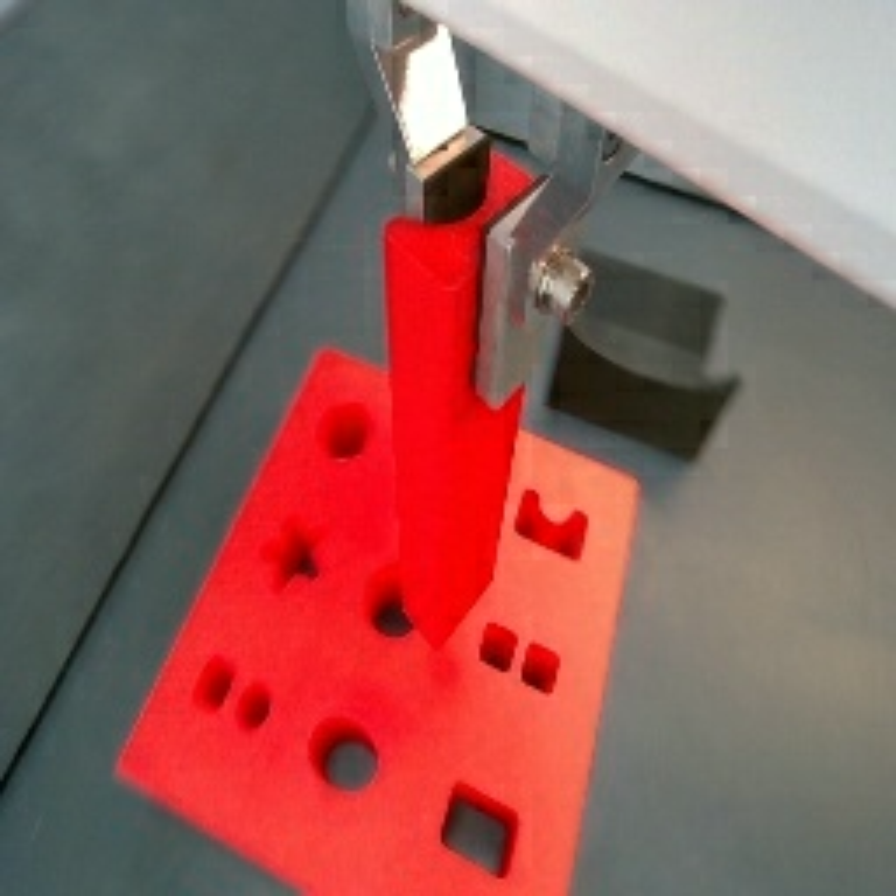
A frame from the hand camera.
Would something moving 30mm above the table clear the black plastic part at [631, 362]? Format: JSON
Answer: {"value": false}
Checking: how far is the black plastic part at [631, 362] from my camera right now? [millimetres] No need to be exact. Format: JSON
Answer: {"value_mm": 448}
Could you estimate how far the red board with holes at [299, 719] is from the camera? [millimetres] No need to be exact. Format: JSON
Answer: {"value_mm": 291}
